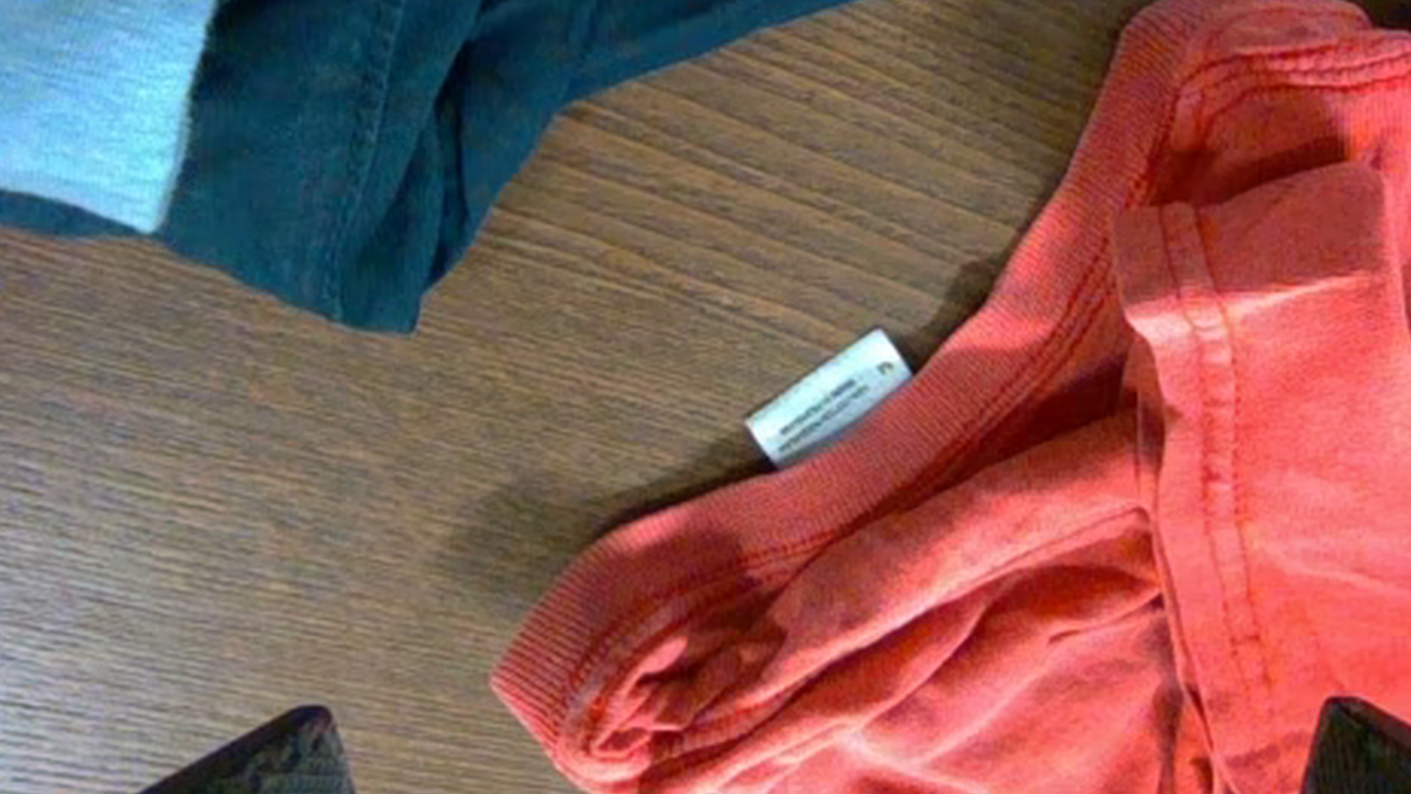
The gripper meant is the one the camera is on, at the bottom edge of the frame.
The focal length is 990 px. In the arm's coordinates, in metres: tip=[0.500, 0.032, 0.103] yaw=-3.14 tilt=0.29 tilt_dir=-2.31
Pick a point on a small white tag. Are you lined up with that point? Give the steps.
Small white tag: at (837, 393)
Going straight down, the gripper lands at: (729, 445)
Offset right in the image ~ 0.022 m
Offset up in the image ~ 0.011 m
Image right, in the arm's axes = (cos(yaw), sin(yaw)) = (cos(-3.14), sin(-3.14)) = (-1.000, -0.002)
Image up, in the arm's axes = (-sin(yaw), cos(yaw)) = (0.002, -1.000)
Move = offset right * image right + offset up * image up = 0.022 * (-1.000, -0.002) + 0.011 * (0.002, -1.000) = (-0.022, -0.011) m
Goal = tip + move = (0.500, 0.032) + (-0.022, -0.011) = (0.478, 0.021) m
Distance to move = sqrt((-0.022)**2 + (-0.011)**2) = 0.025 m
Lined up (within 0.02 m)? 0.025 >= 0.02, so no
